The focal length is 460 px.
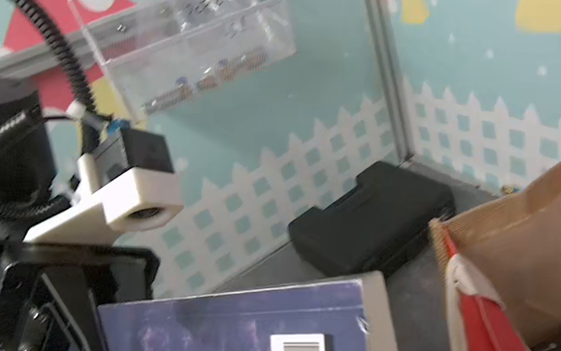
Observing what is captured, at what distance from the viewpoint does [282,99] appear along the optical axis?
2.849 feet

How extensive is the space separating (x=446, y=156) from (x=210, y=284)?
53.3cm

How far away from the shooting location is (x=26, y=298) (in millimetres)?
271

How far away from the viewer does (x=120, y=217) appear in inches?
9.82

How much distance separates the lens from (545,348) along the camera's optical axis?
451 millimetres

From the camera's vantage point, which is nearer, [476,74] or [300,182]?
[476,74]

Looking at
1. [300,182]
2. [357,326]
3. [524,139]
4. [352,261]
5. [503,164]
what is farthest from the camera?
[300,182]

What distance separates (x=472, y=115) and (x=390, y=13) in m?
0.248

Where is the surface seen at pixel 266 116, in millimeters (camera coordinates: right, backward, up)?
(-19, -864, 100)

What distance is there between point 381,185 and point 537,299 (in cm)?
37.7

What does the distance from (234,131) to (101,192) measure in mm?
593

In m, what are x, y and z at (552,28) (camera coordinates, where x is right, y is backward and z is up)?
(0.372, -0.577, 0.187)

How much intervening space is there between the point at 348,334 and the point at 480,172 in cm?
77.8

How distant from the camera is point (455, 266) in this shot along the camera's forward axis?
323 mm

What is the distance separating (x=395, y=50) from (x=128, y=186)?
2.535 feet

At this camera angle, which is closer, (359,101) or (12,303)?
(12,303)

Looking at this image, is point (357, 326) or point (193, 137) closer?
point (357, 326)

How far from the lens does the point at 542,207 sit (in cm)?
37.5

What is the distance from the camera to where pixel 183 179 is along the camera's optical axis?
829 mm

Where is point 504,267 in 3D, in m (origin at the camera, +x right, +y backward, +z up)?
(0.208, -0.391, -0.080)

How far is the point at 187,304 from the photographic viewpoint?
0.204 m

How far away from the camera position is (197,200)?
851 mm

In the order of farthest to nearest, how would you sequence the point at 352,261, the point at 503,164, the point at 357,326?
1. the point at 503,164
2. the point at 352,261
3. the point at 357,326
